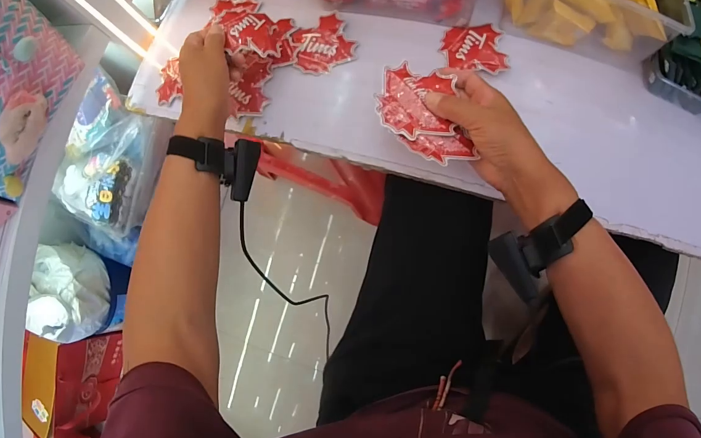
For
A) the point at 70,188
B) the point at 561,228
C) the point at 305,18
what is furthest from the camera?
the point at 70,188

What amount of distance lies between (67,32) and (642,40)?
79.7cm

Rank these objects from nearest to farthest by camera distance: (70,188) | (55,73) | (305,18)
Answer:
(55,73) < (305,18) < (70,188)

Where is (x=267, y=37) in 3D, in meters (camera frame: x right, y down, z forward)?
(-0.104, -0.231, 0.438)

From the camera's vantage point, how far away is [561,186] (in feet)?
0.995

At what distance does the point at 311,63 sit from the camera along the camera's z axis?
46.7cm

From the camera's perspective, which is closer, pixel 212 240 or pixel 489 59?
pixel 212 240

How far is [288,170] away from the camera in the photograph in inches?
30.97

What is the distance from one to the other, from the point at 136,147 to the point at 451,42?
1.890 feet

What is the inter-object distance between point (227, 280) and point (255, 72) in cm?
87.1

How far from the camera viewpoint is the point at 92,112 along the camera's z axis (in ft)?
1.755

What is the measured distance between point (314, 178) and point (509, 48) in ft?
1.542

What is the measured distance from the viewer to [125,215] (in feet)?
1.955

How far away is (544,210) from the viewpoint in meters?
0.303

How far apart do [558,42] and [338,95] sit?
0.308m

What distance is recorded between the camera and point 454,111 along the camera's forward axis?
13.54 inches

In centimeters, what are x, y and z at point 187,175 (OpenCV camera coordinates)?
(-15.9, -4.0, 34.5)

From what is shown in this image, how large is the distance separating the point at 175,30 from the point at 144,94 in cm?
12.6

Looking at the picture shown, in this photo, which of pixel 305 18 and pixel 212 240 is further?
pixel 305 18

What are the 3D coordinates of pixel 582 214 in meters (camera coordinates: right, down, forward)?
(0.207, 0.000, 0.293)

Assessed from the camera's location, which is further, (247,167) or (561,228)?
(247,167)

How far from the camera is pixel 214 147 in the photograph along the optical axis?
37.2 cm

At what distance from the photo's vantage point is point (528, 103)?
1.397ft
